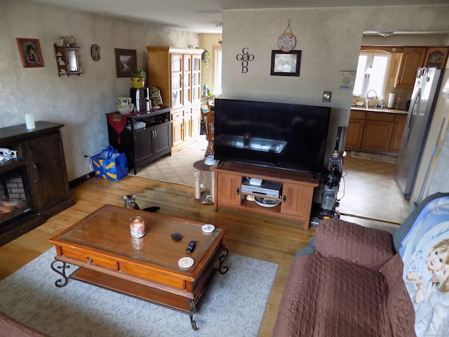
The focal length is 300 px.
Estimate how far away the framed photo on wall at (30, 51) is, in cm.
319.3
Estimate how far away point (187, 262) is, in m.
1.896
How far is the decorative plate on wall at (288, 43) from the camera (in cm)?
306.6
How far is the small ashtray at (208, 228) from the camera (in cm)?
228.9
